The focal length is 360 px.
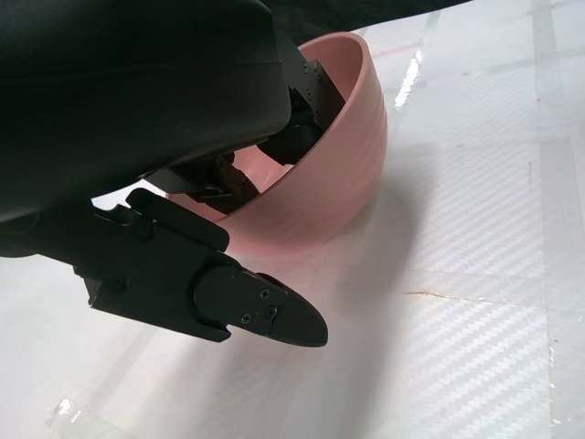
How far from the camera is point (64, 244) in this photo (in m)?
0.077

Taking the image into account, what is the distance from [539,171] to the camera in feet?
0.540

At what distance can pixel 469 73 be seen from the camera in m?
0.264

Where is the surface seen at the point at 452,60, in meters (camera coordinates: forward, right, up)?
(0.292, 0.126, 0.129)

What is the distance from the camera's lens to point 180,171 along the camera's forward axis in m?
0.127

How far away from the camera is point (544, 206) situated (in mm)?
150

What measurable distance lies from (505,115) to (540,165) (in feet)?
0.177

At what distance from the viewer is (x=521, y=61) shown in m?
0.247

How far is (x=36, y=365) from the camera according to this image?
21.9 centimetres

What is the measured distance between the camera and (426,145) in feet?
0.717

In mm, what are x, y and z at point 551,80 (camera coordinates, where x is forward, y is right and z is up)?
(215, 153, 84)

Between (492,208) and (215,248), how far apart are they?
12.5 centimetres

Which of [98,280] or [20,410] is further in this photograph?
[20,410]

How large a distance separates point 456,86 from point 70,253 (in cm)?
26.4

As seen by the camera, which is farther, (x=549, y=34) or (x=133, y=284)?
(x=549, y=34)

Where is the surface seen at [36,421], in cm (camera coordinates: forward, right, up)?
(18.3, -13.3, -10.3)

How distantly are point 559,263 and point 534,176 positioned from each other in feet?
0.169

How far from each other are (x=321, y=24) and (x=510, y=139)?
0.578 meters

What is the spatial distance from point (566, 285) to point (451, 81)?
19.1 cm

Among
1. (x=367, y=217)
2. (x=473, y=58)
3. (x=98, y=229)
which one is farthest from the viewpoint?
(x=473, y=58)

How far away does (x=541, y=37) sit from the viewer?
0.260 meters

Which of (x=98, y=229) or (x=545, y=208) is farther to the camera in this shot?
(x=545, y=208)

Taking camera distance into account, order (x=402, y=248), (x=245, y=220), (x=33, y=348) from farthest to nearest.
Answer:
(x=33, y=348), (x=402, y=248), (x=245, y=220)
